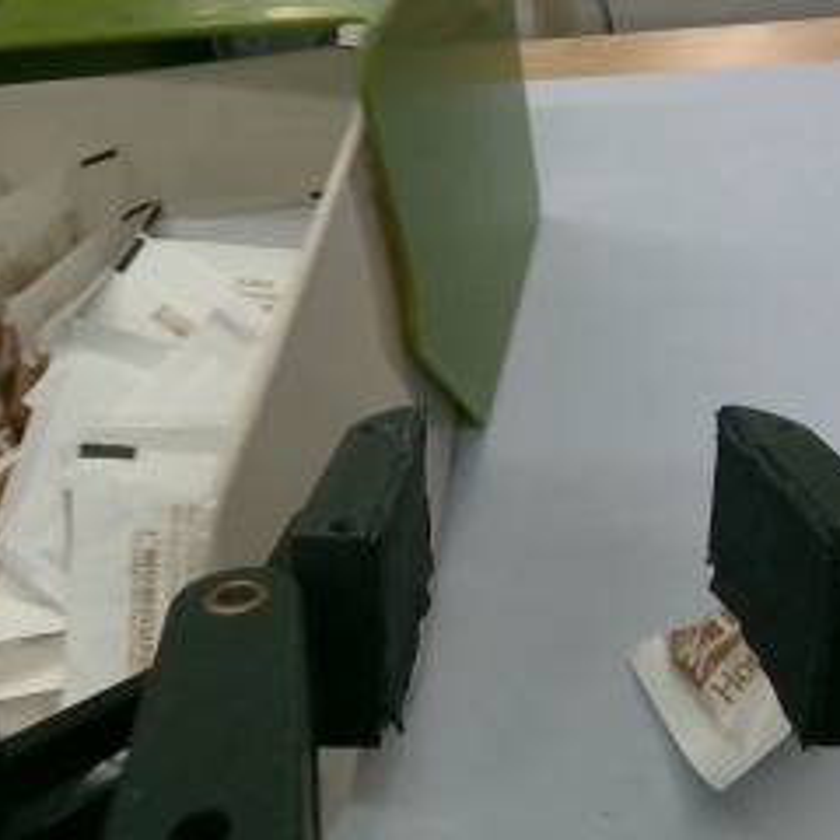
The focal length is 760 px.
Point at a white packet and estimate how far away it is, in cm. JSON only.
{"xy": [698, 673], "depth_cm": 17.6}
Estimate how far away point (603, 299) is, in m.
0.280
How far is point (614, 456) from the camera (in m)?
0.233
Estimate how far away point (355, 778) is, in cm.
18.2
